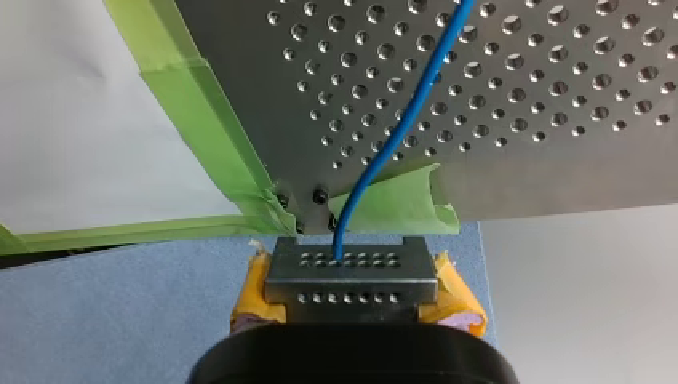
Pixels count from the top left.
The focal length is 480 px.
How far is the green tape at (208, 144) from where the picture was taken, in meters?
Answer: Approx. 0.317 m.
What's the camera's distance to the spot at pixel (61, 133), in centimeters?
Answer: Approx. 33.1 cm.
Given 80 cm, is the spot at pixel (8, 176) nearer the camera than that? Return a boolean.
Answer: True
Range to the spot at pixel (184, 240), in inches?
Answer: Approx. 16.6 in.
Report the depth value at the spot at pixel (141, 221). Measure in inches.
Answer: Approx. 15.9 in.
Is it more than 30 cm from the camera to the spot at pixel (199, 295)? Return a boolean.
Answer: True
